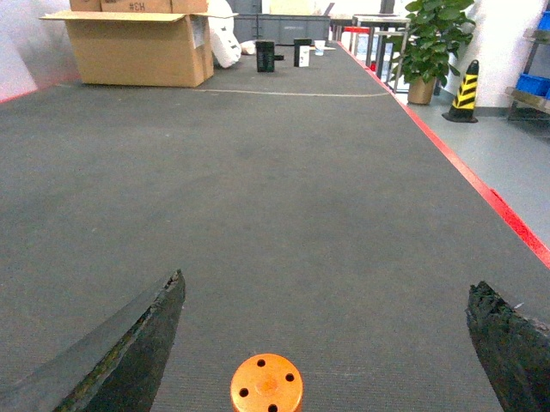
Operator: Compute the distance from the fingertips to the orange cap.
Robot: 146 mm
